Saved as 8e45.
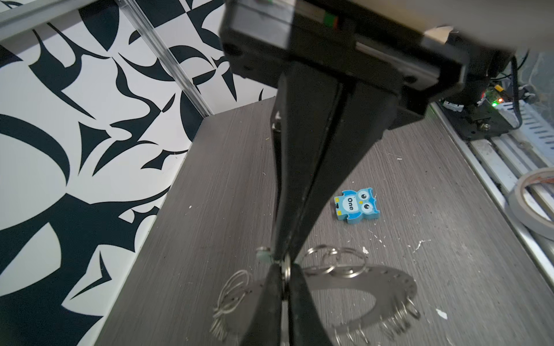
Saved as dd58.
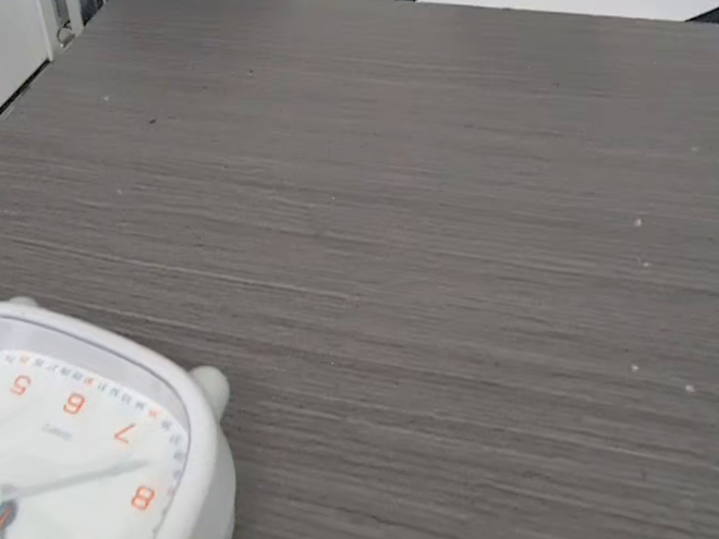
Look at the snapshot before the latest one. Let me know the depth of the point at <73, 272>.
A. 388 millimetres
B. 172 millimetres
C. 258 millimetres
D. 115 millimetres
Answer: A. 388 millimetres
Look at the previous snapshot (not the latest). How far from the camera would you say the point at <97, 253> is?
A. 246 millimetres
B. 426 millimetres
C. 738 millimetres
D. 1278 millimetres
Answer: B. 426 millimetres
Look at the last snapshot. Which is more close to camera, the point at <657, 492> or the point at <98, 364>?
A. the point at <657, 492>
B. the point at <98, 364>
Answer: B. the point at <98, 364>
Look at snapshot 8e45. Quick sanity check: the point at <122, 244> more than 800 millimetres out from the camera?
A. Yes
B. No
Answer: B. No
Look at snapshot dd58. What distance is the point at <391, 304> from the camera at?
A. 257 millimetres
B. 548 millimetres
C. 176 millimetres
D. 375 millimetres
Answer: A. 257 millimetres
